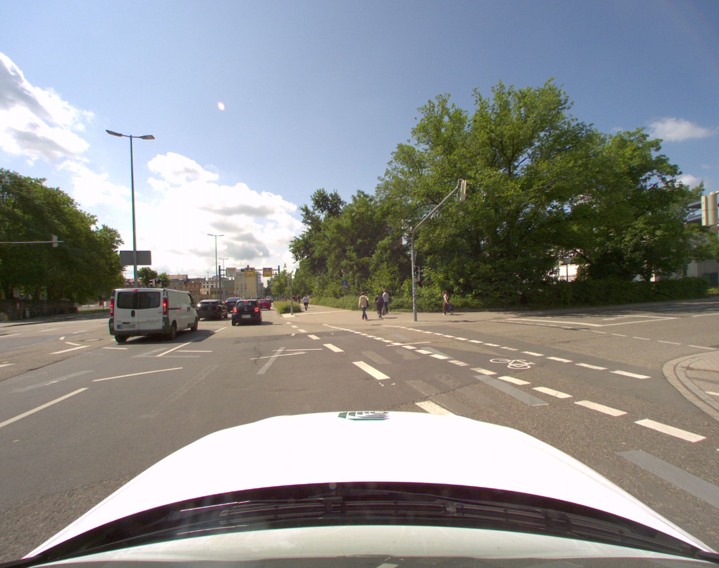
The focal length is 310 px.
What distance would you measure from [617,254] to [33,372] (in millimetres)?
36923

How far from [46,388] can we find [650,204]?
39.9m

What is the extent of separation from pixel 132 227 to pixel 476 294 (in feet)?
79.8

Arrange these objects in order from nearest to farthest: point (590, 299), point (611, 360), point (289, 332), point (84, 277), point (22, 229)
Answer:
point (611, 360) < point (289, 332) < point (590, 299) < point (22, 229) < point (84, 277)

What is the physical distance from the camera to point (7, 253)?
105 feet

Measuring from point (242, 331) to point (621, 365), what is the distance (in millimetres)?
13774

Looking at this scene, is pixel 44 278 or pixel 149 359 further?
pixel 44 278

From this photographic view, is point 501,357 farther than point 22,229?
No

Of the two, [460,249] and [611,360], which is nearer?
[611,360]

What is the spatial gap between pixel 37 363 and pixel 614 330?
17477mm

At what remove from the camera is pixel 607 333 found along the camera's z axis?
10.3 metres

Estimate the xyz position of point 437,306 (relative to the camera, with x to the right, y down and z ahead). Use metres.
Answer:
(5.85, 1.67, 22.88)

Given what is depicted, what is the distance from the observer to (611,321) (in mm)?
13499

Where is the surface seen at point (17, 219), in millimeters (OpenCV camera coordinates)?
(-36916, -6848, 33518)

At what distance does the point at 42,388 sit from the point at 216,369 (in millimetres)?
2832

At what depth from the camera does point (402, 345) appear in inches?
348

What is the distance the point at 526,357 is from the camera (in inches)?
274

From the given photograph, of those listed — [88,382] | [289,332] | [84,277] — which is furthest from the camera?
[84,277]

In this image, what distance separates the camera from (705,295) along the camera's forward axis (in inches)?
1185

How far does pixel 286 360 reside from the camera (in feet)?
23.7

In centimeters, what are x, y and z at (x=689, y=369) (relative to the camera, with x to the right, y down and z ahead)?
(605, 156, 560)

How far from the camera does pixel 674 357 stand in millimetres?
6701

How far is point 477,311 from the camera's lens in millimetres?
22131
